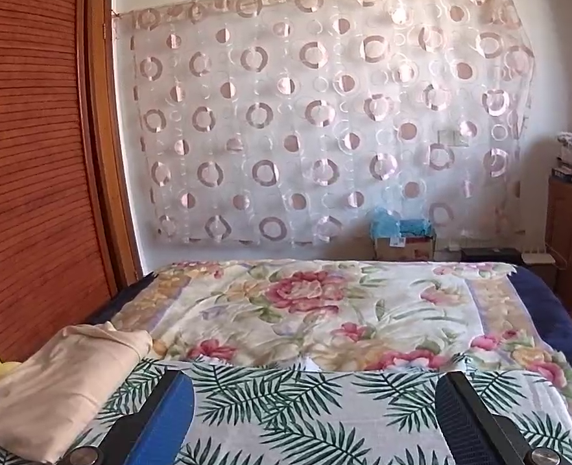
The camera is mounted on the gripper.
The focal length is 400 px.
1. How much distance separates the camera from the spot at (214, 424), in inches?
Approximately 15 in.
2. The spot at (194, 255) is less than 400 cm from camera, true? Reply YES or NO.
YES.
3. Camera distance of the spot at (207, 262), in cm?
Approximately 154 cm.
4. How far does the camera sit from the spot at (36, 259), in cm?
Approximately 100 cm.
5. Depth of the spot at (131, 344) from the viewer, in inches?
Approximately 19 in.
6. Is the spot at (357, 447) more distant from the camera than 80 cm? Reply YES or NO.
NO.
